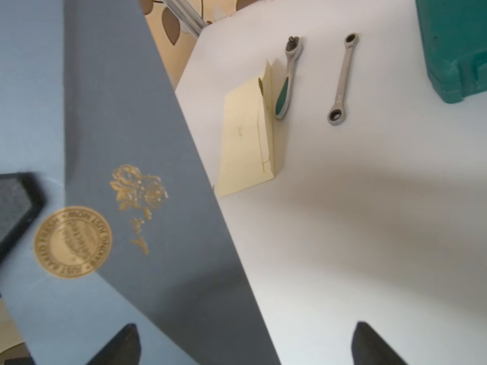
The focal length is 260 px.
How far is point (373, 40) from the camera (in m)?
0.356
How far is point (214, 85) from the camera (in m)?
0.594
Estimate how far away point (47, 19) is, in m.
0.100
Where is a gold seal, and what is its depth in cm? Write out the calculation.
Location: (72, 242)
Edge pixels: (45, 270), (100, 215)
Apparent size = sqrt((100 - 45)^2 + (270 - 215)^2) = 78 px
Real size ≈ 3.0 cm
Distance from the camera = focal length * real size / apparent size = 260 * 3.0 / 78 = 10.0 cm
